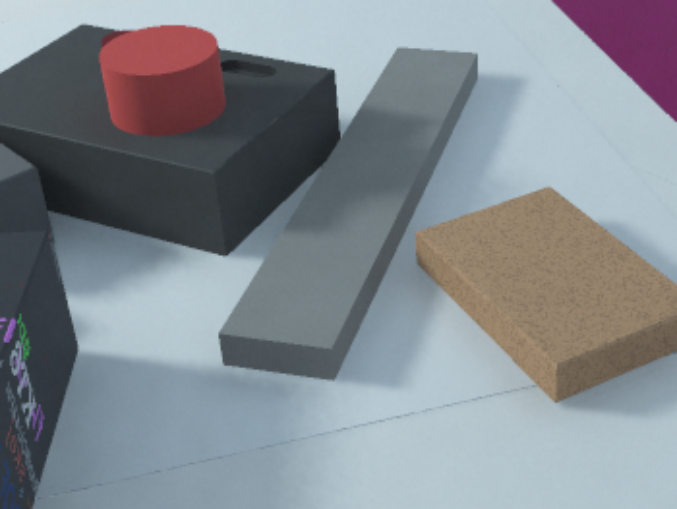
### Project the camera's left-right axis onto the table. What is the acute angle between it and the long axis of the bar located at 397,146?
72°

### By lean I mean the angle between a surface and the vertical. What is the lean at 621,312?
90°

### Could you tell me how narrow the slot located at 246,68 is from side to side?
0.9 centimeters

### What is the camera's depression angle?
34°

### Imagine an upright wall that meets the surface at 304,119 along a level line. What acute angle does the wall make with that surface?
0°

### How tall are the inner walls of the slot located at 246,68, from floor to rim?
0.4 centimeters

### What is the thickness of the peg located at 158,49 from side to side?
3.7 centimeters

